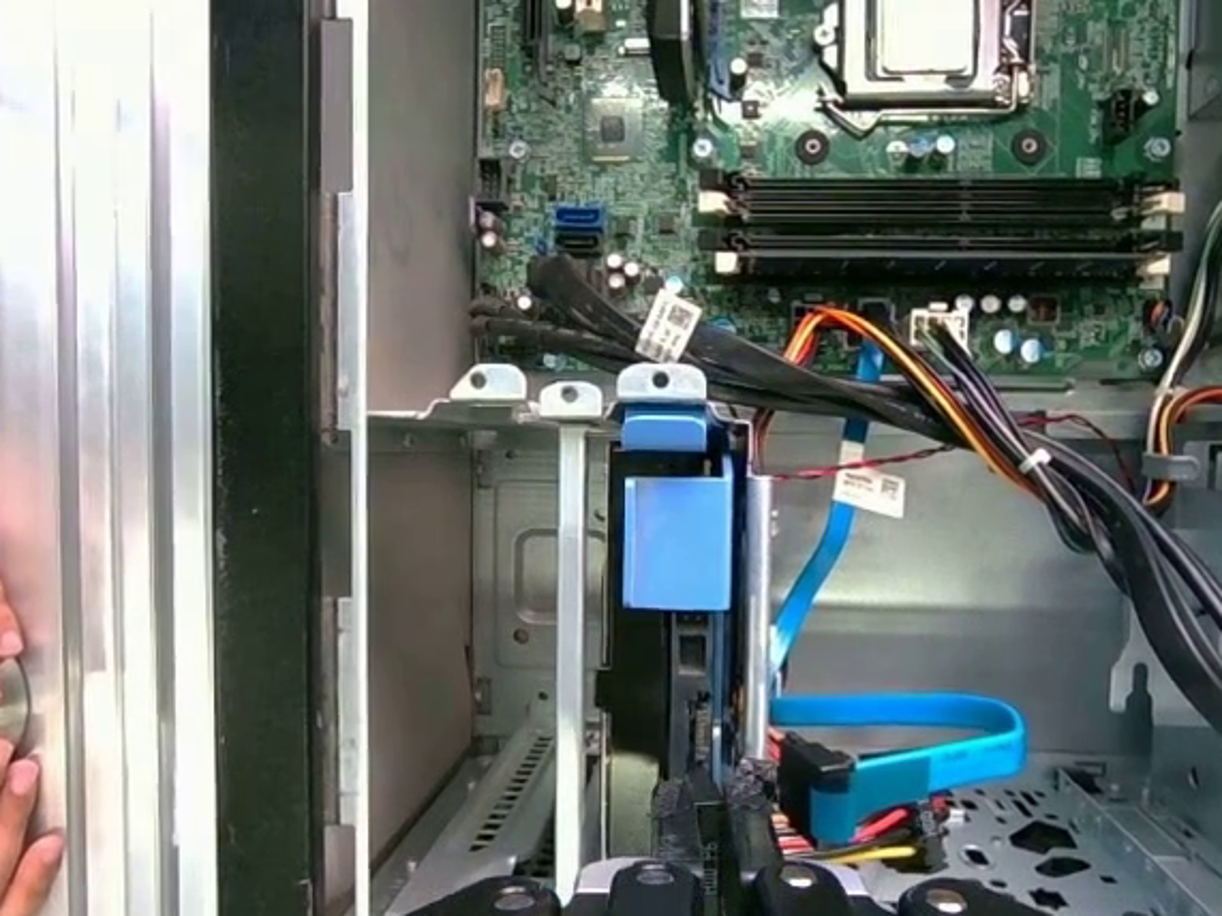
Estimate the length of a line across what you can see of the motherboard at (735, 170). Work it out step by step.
Real size ≈ 24.0 cm
Opposite edges: (480, 170), (1173, 170)
Apparent size = 1173 - 480 = 693 px
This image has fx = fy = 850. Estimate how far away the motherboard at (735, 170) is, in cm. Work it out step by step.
Depth = focal length × real size / apparent size = 850 × 24.0 / 693 = 29.4 cm
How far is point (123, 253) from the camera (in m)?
0.336
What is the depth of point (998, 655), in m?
0.318
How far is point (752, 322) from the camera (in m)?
0.299
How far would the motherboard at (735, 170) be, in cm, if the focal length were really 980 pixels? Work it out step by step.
Depth = focal length × real size / apparent size = 980 × 24.0 / 693 = 33.9 cm
